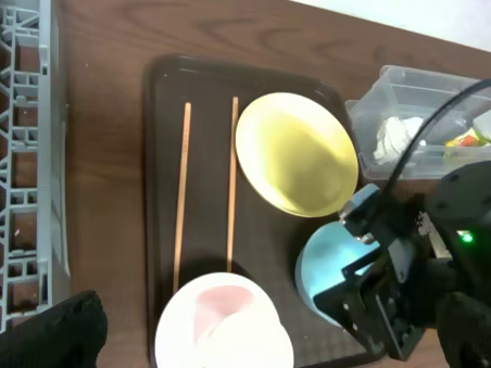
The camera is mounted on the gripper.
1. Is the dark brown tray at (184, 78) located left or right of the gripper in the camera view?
left
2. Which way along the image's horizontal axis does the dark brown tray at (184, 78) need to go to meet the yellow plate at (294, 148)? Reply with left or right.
right
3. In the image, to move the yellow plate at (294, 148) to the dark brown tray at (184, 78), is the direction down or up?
up
